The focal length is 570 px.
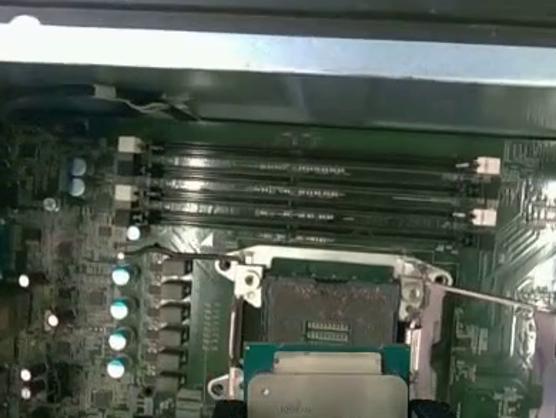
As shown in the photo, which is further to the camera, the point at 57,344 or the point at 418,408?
the point at 57,344

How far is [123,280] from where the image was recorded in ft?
0.820

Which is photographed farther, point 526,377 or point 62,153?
point 62,153

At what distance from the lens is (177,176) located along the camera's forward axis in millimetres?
252

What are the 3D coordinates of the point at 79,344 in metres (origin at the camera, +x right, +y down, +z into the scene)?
(-0.091, 0.062, 0.261)

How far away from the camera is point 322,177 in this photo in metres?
0.246

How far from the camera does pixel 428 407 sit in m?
0.145

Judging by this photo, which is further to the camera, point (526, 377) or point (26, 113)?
point (26, 113)

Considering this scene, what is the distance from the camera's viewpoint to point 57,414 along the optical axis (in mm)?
263

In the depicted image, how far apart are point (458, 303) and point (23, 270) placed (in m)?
0.197

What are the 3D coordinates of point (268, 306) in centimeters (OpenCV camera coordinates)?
(-0.4, 4.2, 24.8)

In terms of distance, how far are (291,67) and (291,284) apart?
159 mm

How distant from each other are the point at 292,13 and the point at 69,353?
0.216 meters

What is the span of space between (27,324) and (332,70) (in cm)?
22.1

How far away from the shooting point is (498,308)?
0.788 feet

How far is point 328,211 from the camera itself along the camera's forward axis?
246 mm

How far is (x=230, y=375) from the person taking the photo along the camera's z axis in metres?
0.252
